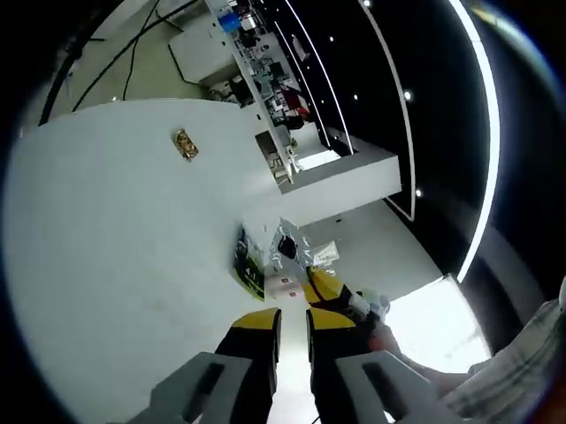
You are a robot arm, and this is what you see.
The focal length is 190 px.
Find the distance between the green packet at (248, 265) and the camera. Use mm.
I'd estimate 375 mm.
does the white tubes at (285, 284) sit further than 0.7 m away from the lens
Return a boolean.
False
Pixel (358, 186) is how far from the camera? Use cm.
About 282.2 cm from the camera.
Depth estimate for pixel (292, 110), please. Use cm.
Roughly 418.3 cm.
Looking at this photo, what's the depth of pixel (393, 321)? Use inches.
The depth is 80.6 in.
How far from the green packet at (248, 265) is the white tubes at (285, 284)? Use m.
About 0.102 m, straight-line.
